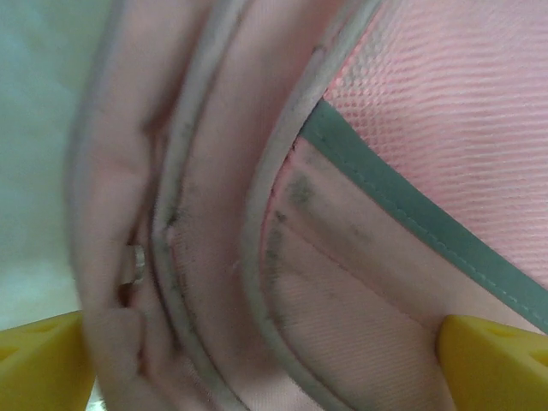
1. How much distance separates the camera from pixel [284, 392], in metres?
0.097 m.
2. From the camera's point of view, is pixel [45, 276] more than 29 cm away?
No.
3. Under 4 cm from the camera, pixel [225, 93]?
No.
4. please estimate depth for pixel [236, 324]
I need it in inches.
3.7 in.
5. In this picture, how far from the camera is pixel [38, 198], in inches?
4.9 in.
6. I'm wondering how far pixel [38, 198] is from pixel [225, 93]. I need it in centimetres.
8.6 cm.
